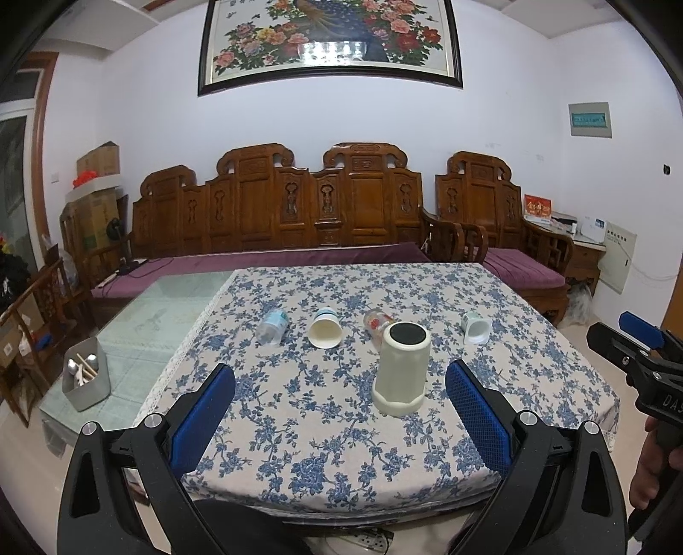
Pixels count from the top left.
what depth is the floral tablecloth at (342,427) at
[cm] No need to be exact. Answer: 37 cm
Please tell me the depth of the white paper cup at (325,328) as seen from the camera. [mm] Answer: 538 mm
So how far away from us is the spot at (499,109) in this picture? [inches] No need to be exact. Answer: 51 in
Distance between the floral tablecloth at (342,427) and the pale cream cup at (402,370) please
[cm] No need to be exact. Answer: 13 cm
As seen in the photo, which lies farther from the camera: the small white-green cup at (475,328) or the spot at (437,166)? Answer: The spot at (437,166)
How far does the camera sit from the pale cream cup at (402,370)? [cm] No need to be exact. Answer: 35 cm
